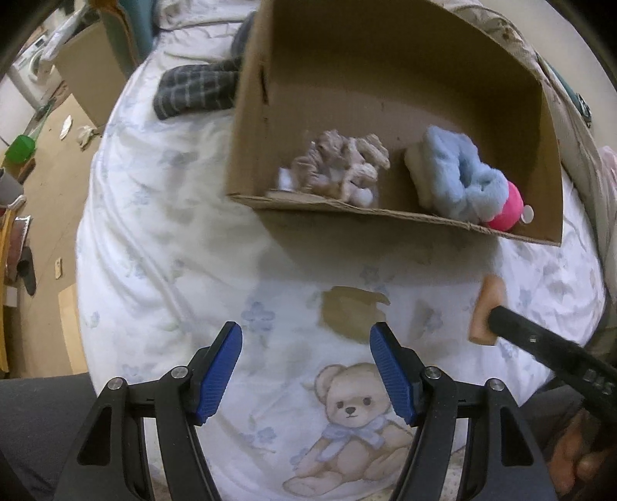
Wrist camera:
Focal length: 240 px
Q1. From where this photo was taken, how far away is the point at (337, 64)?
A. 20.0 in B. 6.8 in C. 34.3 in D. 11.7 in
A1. B. 6.8 in

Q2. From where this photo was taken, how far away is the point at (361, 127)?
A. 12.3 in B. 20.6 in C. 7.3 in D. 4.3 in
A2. C. 7.3 in

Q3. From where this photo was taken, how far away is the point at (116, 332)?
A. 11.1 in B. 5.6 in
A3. B. 5.6 in

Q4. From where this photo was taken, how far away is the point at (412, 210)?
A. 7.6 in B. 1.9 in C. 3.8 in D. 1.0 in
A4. A. 7.6 in

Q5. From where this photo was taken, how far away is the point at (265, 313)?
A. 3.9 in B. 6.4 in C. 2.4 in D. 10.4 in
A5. B. 6.4 in

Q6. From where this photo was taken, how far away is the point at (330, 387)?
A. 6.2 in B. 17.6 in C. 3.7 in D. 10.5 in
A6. A. 6.2 in

